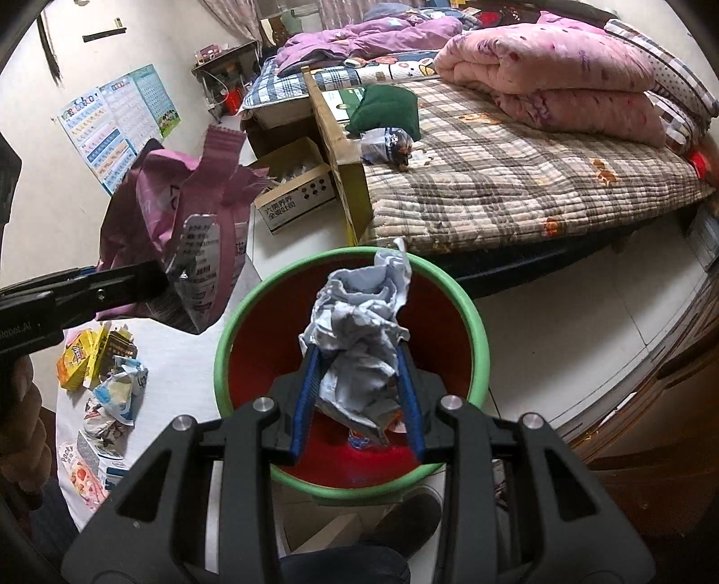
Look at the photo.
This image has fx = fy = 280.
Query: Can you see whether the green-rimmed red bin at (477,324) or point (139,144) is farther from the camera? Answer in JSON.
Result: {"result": "point (139,144)"}
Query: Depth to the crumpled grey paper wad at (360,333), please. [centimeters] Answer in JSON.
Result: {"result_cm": 10.5}
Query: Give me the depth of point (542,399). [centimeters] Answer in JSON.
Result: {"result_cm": 55.1}
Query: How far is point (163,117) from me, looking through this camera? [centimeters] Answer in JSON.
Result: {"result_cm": 133.6}
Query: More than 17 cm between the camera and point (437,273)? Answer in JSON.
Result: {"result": true}
